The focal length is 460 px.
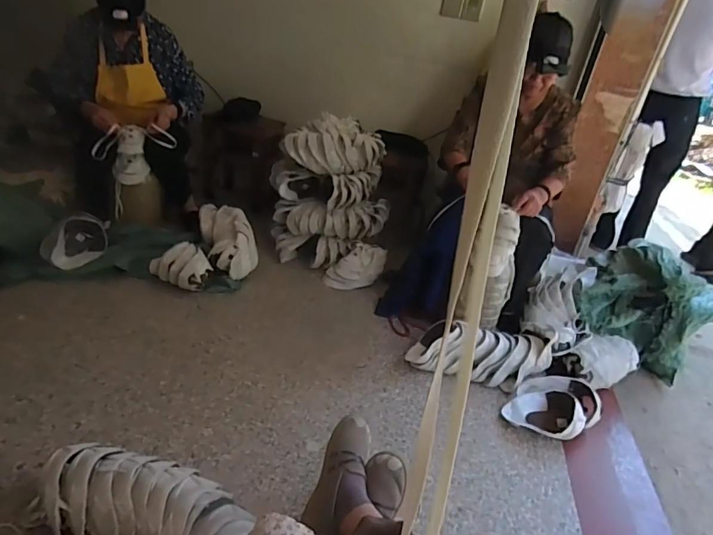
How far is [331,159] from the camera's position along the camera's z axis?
188.5 cm

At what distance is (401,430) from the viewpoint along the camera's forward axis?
3.972 ft

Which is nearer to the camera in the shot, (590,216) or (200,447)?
(200,447)

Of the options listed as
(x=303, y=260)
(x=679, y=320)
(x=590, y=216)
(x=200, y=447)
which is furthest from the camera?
(x=590, y=216)

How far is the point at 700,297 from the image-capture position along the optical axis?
63.63 inches

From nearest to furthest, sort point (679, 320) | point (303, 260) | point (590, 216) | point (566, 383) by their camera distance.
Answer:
point (566, 383) < point (679, 320) < point (303, 260) < point (590, 216)

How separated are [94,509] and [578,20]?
7.878ft

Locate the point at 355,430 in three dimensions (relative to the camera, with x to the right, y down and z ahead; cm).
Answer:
(-0.2, 32.6, 92.9)

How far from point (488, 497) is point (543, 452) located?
0.245 metres

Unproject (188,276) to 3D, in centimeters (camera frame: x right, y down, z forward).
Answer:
(-57.2, 3.0, 158.5)

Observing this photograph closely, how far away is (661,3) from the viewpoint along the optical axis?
6.342ft

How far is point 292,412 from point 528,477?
24.05 inches

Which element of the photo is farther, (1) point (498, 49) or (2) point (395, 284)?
(1) point (498, 49)

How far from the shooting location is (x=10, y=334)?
1.336 m

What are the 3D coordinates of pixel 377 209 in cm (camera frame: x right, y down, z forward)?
(9.5, -26.0, 207.3)

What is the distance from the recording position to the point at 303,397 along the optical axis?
1264mm

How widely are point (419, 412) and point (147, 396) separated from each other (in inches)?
28.11

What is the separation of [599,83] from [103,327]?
220.5 cm

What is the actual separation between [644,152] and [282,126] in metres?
1.777

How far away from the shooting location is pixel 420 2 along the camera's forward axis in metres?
2.226

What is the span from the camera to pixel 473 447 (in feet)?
3.936

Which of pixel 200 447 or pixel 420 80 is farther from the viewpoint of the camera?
pixel 420 80

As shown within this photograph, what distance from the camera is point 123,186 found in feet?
5.965
